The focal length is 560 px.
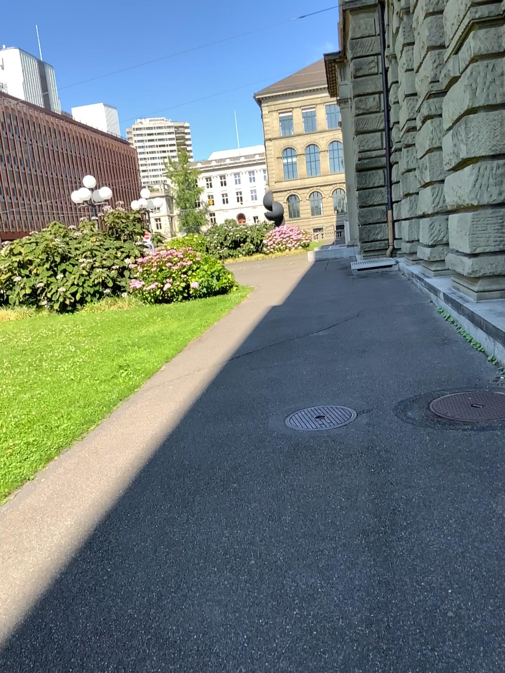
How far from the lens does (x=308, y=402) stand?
484cm

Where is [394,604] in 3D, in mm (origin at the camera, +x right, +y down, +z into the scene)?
(553, 1064, 2160)

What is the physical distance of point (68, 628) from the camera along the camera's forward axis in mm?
2283

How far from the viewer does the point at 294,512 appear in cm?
298

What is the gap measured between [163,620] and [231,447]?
181 cm

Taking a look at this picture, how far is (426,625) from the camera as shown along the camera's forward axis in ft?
6.64

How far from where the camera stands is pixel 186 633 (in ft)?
7.11

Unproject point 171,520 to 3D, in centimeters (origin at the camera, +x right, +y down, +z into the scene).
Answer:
(-44, 104, 304)

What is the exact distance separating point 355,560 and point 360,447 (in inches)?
51.9

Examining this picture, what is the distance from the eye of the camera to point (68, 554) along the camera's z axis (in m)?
2.82

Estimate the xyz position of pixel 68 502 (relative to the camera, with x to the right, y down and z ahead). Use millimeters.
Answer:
(-1114, 1054, 3406)

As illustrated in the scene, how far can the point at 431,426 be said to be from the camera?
155 inches

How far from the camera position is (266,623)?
7.10 ft

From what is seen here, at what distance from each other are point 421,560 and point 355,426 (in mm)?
1768

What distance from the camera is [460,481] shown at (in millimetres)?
3082

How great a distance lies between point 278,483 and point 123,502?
93 centimetres
